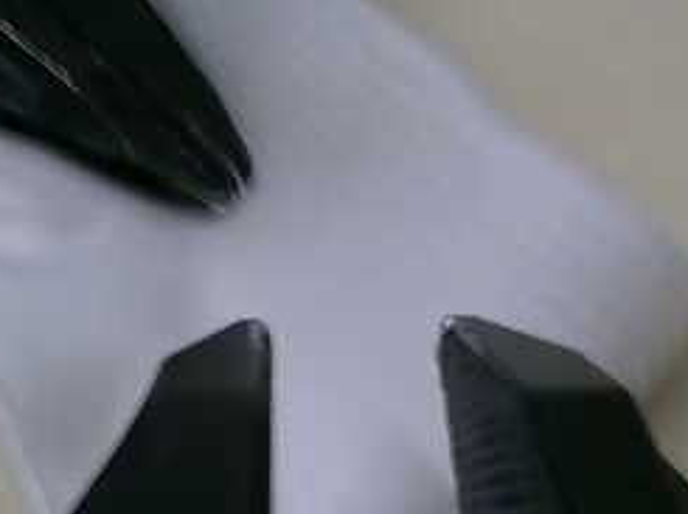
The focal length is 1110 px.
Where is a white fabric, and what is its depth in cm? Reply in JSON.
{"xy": [402, 209], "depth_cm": 16.2}
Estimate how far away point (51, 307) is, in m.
0.168
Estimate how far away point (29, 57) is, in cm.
17.6
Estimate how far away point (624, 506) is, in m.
0.068
